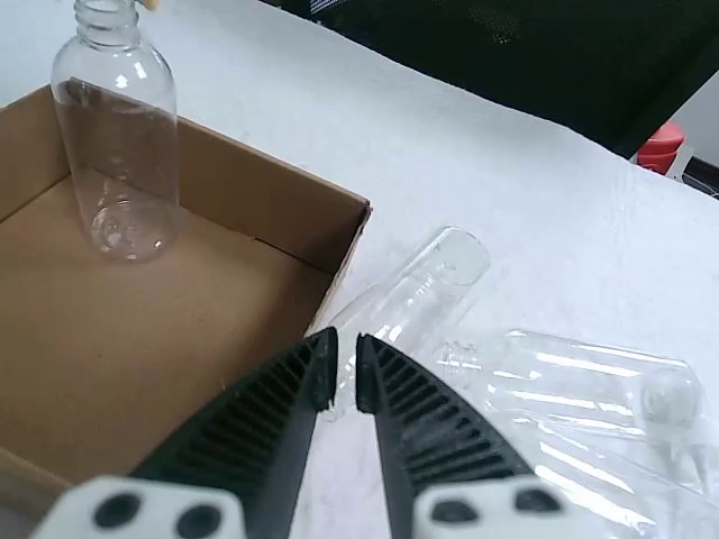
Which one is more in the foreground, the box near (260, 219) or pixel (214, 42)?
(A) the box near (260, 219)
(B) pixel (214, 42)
(A)
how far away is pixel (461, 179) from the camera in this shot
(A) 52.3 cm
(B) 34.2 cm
(B)
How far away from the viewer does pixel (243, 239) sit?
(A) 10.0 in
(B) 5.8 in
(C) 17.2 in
(A)
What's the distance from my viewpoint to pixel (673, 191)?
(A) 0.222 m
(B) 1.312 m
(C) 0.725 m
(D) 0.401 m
(D)
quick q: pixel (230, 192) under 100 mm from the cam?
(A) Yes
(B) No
(B)
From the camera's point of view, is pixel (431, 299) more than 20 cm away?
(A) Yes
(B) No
(A)
